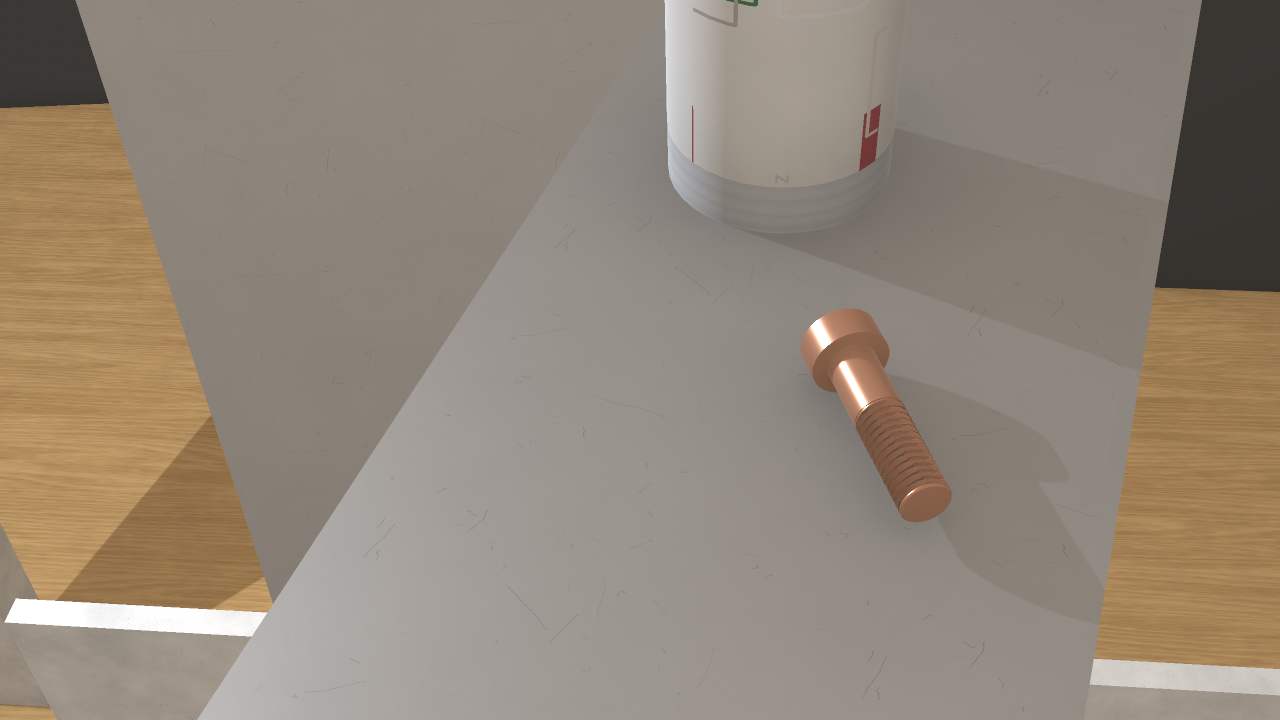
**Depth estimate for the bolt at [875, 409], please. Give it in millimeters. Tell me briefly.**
321 millimetres or so.

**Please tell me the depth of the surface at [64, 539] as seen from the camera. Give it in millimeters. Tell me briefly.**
It's about 2108 millimetres away.

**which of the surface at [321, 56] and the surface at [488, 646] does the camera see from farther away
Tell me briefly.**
The surface at [321, 56] is the farther one.

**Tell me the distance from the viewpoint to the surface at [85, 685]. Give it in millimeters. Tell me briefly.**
Somewhere near 1046 millimetres.

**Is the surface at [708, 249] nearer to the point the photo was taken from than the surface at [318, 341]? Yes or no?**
yes

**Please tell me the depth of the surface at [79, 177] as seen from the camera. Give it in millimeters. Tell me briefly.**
About 2737 millimetres.

